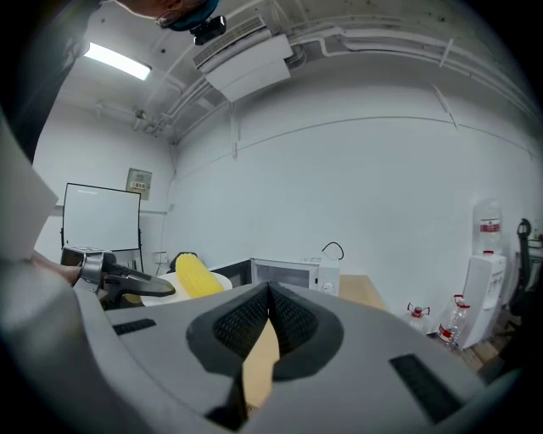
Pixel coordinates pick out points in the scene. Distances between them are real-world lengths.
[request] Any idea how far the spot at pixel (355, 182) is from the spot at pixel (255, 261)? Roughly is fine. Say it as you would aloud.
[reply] nine hundred twenty-two millimetres
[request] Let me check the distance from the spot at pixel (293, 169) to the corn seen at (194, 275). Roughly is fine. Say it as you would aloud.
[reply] one thousand one hundred six millimetres
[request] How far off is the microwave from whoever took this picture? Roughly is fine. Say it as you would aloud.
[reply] seven hundred one millimetres
